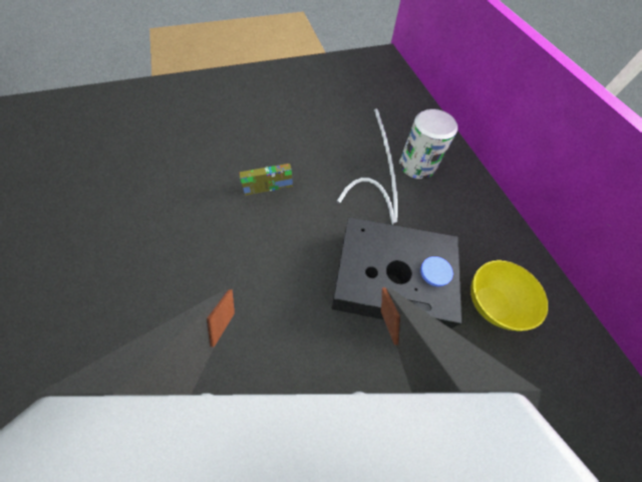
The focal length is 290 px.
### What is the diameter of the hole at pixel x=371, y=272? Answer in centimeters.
1.9

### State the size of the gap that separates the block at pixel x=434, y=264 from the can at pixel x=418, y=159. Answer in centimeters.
15.5

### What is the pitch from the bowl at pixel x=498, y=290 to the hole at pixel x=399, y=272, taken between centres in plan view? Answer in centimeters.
16.1

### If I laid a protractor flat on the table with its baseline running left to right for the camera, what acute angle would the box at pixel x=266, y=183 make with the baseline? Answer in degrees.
15

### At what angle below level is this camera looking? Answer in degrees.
61

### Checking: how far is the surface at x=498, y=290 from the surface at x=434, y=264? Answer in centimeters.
13.3

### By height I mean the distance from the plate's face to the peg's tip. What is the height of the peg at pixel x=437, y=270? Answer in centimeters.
0.8

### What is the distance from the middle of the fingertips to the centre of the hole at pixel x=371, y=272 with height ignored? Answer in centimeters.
14.9

